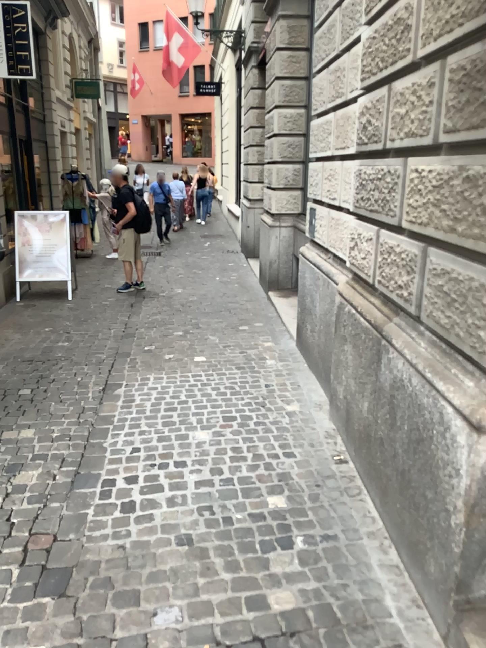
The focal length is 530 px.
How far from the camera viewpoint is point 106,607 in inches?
74.6

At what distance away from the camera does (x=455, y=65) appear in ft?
5.49

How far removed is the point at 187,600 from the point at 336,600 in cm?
54

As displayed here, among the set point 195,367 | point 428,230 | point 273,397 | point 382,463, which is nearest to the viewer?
point 428,230

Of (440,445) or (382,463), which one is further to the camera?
(382,463)

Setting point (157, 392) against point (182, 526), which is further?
point (157, 392)

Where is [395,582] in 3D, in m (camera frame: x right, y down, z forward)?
(0.57, 0.99, 1.98)

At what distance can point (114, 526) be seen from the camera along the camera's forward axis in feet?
7.70

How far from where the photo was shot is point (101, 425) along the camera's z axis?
331cm

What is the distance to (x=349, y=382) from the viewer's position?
9.77ft

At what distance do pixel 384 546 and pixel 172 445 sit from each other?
1336mm

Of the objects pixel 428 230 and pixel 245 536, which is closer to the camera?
pixel 428 230

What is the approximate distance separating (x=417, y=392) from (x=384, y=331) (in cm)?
49

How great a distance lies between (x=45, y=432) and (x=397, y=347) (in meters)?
2.17

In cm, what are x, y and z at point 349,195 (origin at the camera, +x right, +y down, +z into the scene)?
(63, -72, 312)

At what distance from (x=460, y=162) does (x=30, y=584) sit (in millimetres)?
2134

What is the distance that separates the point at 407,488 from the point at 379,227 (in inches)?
46.3

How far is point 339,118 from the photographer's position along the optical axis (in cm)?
339

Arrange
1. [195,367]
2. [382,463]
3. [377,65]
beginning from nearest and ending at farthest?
1. [382,463]
2. [377,65]
3. [195,367]

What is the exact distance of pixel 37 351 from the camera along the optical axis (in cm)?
470

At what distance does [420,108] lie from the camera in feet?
6.43

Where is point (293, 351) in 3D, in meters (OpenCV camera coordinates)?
(0.45, 0.31, 4.67)

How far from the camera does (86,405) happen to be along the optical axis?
3617 millimetres
